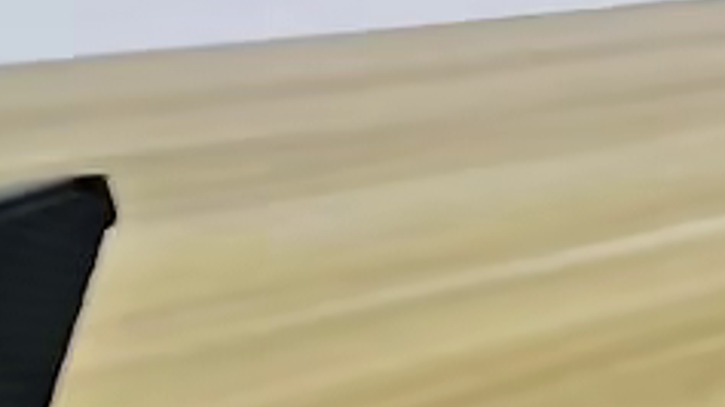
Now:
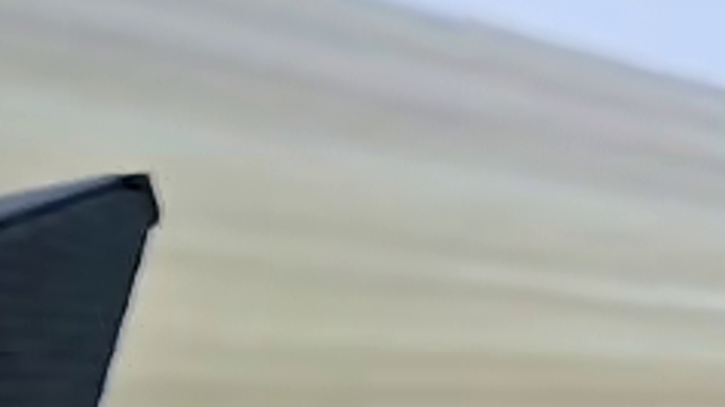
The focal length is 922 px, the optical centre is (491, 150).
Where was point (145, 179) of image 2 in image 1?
on the gripper
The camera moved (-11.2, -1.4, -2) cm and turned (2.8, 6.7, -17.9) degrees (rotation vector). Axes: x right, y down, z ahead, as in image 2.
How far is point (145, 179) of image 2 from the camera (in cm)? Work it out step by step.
Match in image 1: it moves with the camera, so can't triangulate
Depth ≈ 10.0 cm
